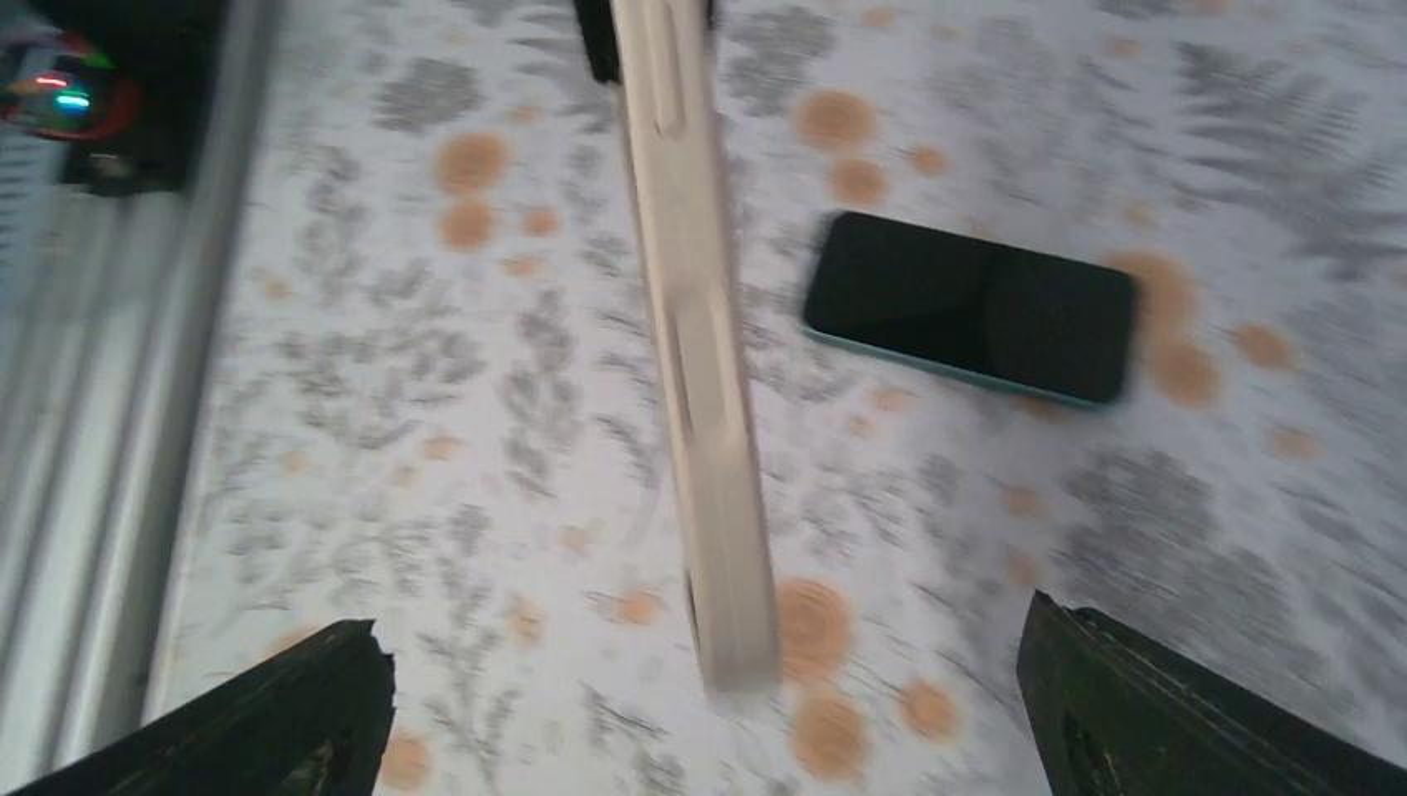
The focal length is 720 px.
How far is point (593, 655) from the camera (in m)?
0.285
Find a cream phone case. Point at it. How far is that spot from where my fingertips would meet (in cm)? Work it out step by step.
Where the fingertips would meet: at (721, 657), depth: about 9.5 cm
Cream phone case: at (720, 589), depth: about 10.1 cm
Ahead = object depth - fingertip depth = 10.1 - 9.5 = 0.6 cm
Right of the fingertips: about 0.0 cm
Down from the fingertips: about -0.8 cm
Total distance = sqrt(ahead^2 + right^2 + down^2) = sqrt(0.6^2 + 0.0^2 + (-0.8)^2) = 1.0 cm
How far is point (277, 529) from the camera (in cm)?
31.3
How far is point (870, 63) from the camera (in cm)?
39.0
